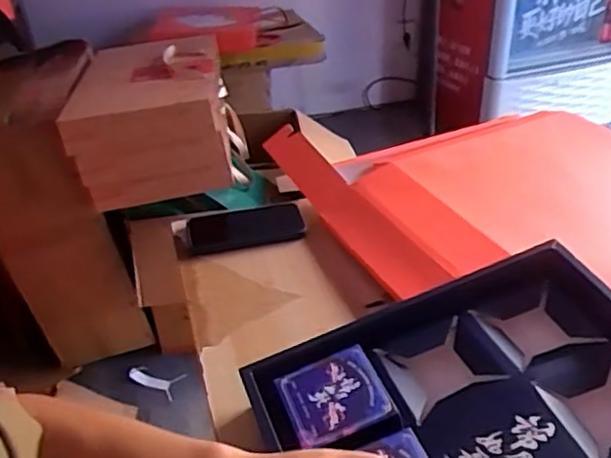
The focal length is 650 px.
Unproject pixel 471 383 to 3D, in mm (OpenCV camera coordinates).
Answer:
(144, 134, 559)

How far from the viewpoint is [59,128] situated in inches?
49.03

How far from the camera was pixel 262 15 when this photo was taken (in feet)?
7.282

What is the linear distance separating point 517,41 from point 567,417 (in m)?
1.968

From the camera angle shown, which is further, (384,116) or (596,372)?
(384,116)

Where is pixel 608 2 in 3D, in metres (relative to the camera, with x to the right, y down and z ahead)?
(1.065, -0.797, 2.274)

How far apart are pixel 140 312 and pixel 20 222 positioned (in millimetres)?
369

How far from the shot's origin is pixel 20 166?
1316mm

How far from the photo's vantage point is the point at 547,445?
0.499 m

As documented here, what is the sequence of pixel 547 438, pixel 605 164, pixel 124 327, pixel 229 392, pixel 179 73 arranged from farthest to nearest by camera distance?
1. pixel 124 327
2. pixel 179 73
3. pixel 605 164
4. pixel 229 392
5. pixel 547 438

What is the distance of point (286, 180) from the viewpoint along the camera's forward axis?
93.5 cm

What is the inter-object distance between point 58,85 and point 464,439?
125.4 cm

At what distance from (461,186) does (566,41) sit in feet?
5.774

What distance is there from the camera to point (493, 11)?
2.168 meters

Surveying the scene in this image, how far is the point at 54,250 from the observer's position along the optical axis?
57.85 inches

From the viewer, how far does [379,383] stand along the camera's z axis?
55.9 centimetres

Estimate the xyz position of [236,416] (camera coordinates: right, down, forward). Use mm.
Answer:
(-66, 180, 620)

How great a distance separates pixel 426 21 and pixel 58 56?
1.464m

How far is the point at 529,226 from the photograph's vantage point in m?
0.812

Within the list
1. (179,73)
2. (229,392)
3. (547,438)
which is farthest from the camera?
(179,73)

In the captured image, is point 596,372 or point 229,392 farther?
point 229,392

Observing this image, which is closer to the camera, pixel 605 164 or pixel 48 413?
pixel 48 413
